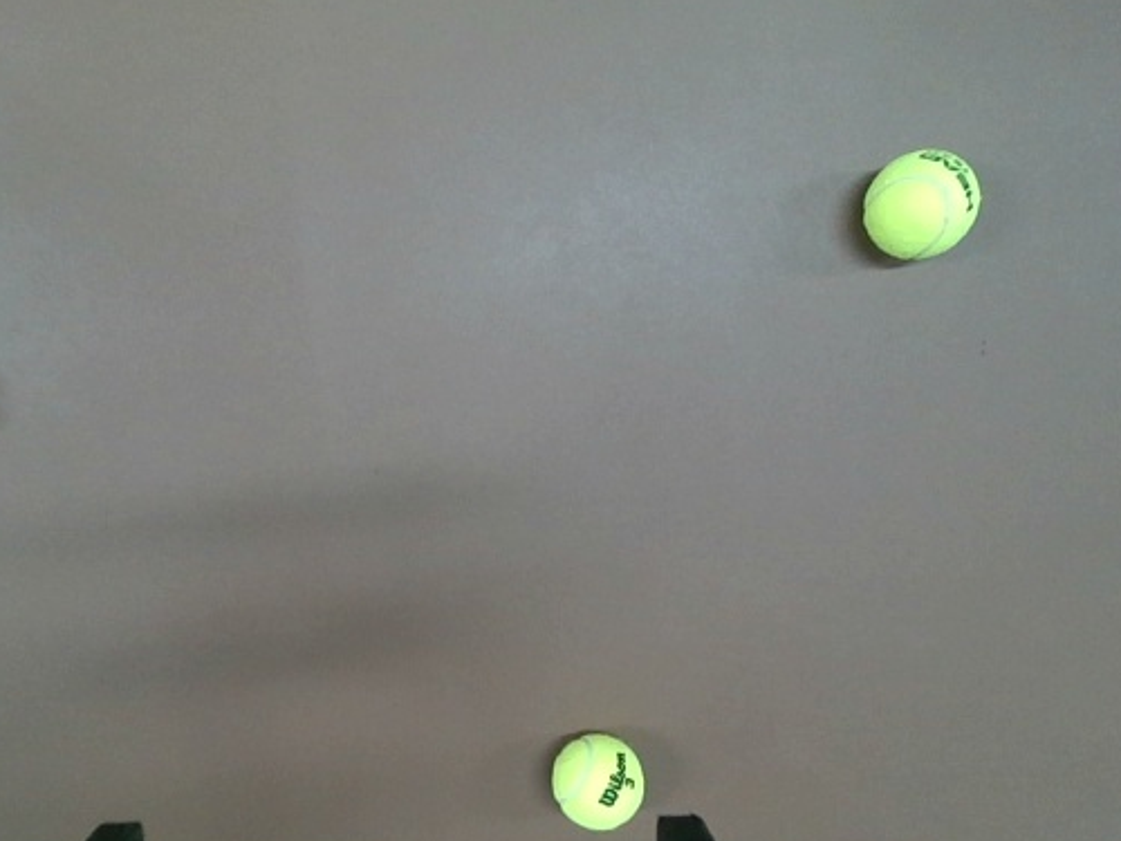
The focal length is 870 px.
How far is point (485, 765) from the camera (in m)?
0.69
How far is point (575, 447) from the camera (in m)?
0.63
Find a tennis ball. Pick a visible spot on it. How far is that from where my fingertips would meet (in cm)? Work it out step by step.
Where the fingertips would meet: at (403, 830), depth ≈ 16.4 cm
Tennis ball: at (920, 202), depth ≈ 54.3 cm
Ahead = object depth − fingertip depth = 54.3 − 16.4 = 37.9 cm
Right of the fingertips ≈ 30.1 cm
Down from the fingertips ≈ -25.7 cm
Distance = √(ahead² + right² + down²) = √(37.9² + 30.1² + (-25.7)²) = 54.8 cm
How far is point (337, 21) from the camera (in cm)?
57.3
